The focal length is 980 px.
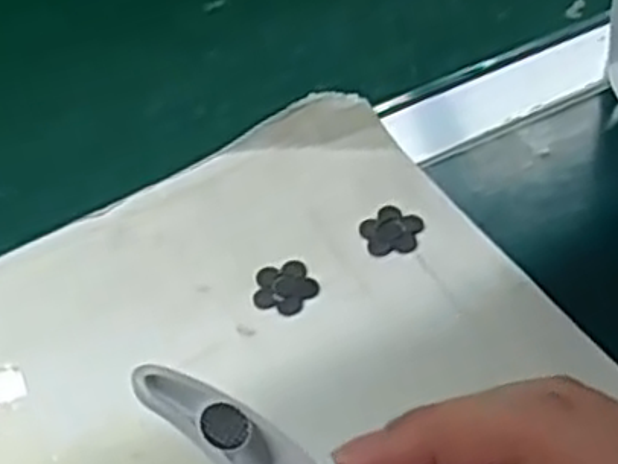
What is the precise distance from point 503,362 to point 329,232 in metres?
0.099

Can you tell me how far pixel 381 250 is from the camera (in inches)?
16.05

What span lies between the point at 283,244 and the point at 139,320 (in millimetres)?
68

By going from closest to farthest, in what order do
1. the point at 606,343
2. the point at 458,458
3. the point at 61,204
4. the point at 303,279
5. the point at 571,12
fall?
the point at 458,458, the point at 606,343, the point at 303,279, the point at 61,204, the point at 571,12

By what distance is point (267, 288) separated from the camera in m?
0.401

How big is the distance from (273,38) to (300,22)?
0.019 m

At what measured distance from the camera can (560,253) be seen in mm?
398

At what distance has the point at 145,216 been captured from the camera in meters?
0.438

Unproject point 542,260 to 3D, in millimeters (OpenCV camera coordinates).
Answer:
(95, 12, 396)

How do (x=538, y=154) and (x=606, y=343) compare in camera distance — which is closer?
(x=606, y=343)

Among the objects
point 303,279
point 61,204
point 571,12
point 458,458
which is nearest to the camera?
point 458,458

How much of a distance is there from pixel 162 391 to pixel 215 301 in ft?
0.630

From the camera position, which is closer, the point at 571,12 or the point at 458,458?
the point at 458,458

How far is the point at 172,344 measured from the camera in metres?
0.386

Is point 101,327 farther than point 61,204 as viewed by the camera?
No

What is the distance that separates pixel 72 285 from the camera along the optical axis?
414 millimetres

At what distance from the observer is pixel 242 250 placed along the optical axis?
1.364ft

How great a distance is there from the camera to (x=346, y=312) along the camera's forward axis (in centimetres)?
38.8

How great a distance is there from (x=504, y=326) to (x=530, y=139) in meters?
0.111

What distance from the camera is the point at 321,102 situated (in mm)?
456

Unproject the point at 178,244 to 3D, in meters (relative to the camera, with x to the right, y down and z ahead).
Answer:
(-0.055, 0.005, 0.422)

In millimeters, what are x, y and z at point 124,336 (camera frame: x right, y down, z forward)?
(-73, 42, 390)

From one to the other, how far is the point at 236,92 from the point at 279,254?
12.7 cm
